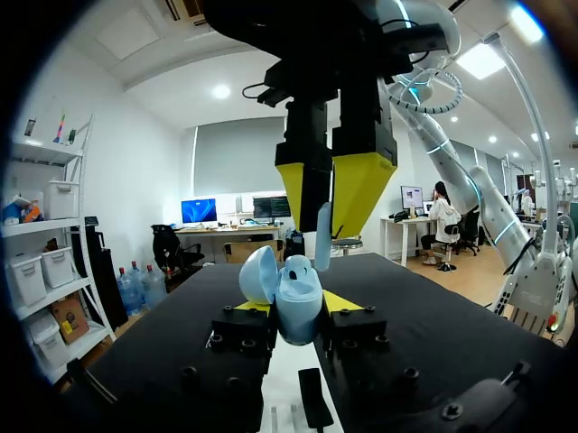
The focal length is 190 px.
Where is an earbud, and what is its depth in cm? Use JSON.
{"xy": [322, 235], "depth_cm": 8.5}
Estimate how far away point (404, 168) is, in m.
2.75
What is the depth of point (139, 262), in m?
1.68
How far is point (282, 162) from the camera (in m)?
0.10
